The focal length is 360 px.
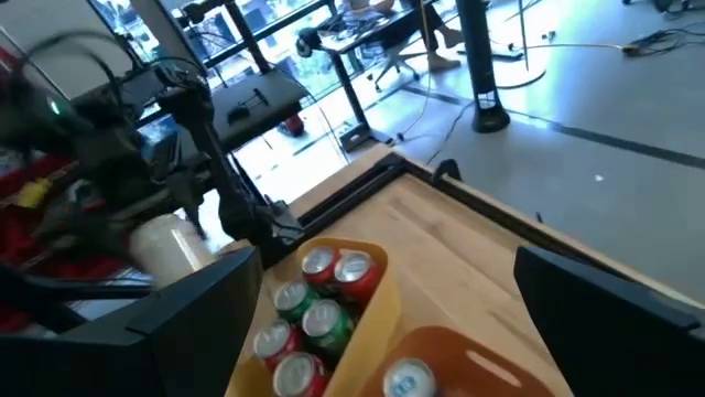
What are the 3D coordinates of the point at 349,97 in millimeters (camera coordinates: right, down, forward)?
(-80, -832, 2926)

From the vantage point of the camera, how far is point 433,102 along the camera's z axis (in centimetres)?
302.2

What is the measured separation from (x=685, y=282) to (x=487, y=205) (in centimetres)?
110.8

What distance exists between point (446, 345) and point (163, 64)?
629 millimetres

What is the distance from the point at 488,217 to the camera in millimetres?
659

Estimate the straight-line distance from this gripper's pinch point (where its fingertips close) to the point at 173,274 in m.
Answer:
0.320

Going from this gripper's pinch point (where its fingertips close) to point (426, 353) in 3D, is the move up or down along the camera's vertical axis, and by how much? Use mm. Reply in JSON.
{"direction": "down", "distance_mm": 165}

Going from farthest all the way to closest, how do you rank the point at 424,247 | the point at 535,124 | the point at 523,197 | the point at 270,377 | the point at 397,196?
1. the point at 535,124
2. the point at 523,197
3. the point at 397,196
4. the point at 424,247
5. the point at 270,377

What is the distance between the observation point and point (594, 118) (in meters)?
2.087

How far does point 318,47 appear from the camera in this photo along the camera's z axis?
2790 mm

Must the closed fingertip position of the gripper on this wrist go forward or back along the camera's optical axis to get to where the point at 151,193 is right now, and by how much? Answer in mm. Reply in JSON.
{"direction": "forward", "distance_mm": 285}

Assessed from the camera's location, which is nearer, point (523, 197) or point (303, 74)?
point (523, 197)

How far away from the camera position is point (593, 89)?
2.293 meters

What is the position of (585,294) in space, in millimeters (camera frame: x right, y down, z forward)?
(50, 21, 78)

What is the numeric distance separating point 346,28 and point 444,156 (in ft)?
4.029

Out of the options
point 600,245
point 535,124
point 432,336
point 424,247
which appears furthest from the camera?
point 535,124

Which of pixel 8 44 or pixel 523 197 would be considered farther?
pixel 8 44

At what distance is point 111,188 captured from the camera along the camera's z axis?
1.232ft

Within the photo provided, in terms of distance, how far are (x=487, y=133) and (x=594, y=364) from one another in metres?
2.495

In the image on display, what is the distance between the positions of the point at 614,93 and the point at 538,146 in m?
0.637

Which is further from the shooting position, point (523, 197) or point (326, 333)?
point (523, 197)

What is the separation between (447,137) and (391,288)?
2170 millimetres

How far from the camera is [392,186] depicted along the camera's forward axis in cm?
84.4

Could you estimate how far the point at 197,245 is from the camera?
38.4 cm

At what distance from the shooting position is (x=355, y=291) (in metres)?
0.504

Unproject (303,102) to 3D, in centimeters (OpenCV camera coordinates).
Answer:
(-19.0, -32.9, 120.9)

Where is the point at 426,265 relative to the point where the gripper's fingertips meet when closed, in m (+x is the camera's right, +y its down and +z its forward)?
(0.109, 0.098, 0.524)
